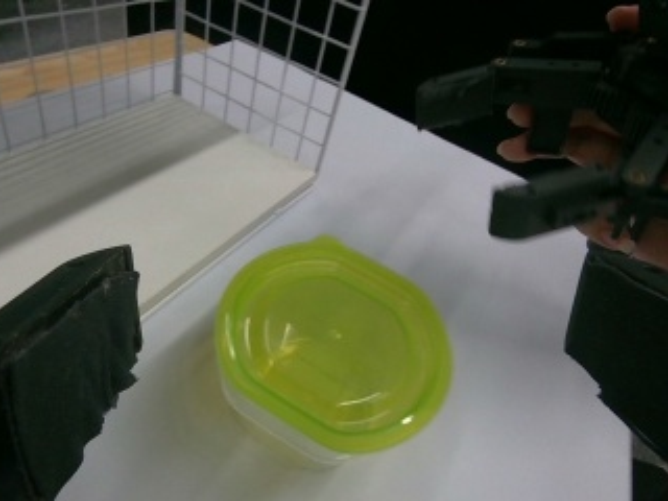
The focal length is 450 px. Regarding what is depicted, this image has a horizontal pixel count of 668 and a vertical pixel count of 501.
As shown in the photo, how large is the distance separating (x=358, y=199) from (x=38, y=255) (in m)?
0.238

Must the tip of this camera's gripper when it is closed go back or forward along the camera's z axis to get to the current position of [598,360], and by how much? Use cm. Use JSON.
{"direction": "back", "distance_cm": 3.1}

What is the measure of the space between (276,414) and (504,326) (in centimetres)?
21.4

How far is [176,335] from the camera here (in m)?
0.244

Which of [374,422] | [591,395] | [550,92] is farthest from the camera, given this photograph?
[591,395]

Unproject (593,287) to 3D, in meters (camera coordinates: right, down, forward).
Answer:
(0.047, 0.007, 0.084)

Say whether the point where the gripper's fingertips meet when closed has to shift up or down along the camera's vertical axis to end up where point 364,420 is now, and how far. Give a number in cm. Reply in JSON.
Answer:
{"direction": "down", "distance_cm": 6.0}

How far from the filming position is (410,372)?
20.0 centimetres

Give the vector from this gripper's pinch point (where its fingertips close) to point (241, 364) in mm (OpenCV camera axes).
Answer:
(-39, 36, 58)

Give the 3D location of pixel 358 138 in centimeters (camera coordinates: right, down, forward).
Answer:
(2.4, -11.3, 46.2)

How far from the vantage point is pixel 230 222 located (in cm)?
30.1

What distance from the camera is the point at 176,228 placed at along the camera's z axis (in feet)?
0.926

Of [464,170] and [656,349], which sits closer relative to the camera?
[656,349]

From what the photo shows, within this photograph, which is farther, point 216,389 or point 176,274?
point 176,274

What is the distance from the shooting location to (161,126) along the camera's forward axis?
1.169 feet

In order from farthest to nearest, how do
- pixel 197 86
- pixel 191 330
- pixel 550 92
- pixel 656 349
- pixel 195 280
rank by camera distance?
pixel 197 86, pixel 195 280, pixel 191 330, pixel 550 92, pixel 656 349

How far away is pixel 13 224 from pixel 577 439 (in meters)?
0.349

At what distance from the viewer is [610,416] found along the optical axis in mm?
291

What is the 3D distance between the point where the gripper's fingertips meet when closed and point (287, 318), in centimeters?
9.8

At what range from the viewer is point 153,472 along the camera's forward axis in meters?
0.192

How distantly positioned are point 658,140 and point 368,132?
1.070 feet

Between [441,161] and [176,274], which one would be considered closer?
[176,274]

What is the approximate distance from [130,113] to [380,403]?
30.4cm

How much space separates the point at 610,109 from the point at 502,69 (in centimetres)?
5.1

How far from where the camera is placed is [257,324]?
195 mm

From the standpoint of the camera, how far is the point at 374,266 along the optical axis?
233 mm

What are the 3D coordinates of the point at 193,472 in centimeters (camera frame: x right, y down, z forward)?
(-6.3, 9.9, 19.7)
